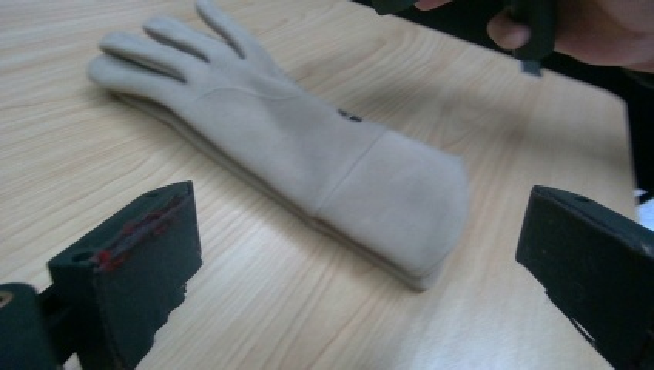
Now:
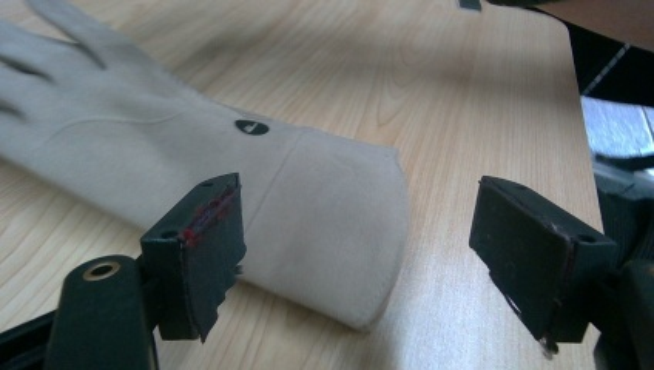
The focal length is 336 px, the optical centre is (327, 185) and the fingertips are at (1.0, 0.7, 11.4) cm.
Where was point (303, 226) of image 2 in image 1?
[381, 193]
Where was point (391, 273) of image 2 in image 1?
[451, 239]
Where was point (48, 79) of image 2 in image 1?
[204, 59]
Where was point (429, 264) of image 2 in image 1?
[477, 255]
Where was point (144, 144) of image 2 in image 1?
[266, 113]
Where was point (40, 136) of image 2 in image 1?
[195, 94]
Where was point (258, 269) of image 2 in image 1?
[341, 216]
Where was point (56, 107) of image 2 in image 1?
[208, 77]
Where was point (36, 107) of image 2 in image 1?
[194, 74]
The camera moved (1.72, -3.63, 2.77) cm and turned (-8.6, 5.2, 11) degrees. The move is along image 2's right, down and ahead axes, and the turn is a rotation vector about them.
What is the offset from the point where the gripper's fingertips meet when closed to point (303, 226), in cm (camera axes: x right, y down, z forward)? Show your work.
In image 1: (381, 193)
Lens distortion: small
With the camera's turn undone = (381, 193) rotated by (8.6, -5.2, -11) degrees = (346, 135)
Parallax in y = 135 − 226 = -91 px
Pixels from centre = 135 − 185 = -50 px
Depth = (focal length × move down − pixels from centre × move ahead) ÷ parallax = (336 × (-3.63) − (-50) × 2.77) ÷ (-91) = (-1219.68 − (-138.5)) ÷ (-91) = -1081.18 ÷ (-91) = 11.9 cm
Right of the camera = (x − centre x) × depth ÷ focal length = (303 − 327) × 11.9 ÷ 336 = -0.9 cm
Down from the camera = (y − centre y) × depth ÷ focal length = (226 − 185) × 11.9 ÷ 336 = 1.5 cm
Offset = (right, down, depth) − fingertips = (-0.9, 1.5, 11.9) − (1.0, 0.7, 11.4) = (-1.9, 0.8, 0.5) cm
Between the fingers? yes
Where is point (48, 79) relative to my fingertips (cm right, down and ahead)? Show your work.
In image 1: (204, 59)
Lens distortion: small
With the camera's turn undone = (204, 59) rotated by (8.6, -5.2, -11) degrees = (129, 24)
Parallax in x = 129 − 48 = 81 px
Pixels from centre = 129 − 327 = -198 px
Depth = (focal length × move right − pixels from centre × move ahead) ÷ parallax = (336 × 1.72 − (-198) × 2.77) ÷ 81 = (577.92 − (-548.46)) ÷ 81 = 1126.38 ÷ 81 = 13.9 cm
Right of the camera = (x − centre x) × depth ÷ focal length = (48 − 327) × 13.9 ÷ 336 = -11.5 cm
Down from the camera = (y − centre y) × depth ÷ focal length = (79 − 185) × 13.9 ÷ 336 = -4.4 cm
Offset = (right, down, depth) − fingertips = (-11.5, -4.4, 13.9) − (1.0, 0.7, 11.4) = (-12.5, -5.1, 2.5) cm
Between the fingers? no
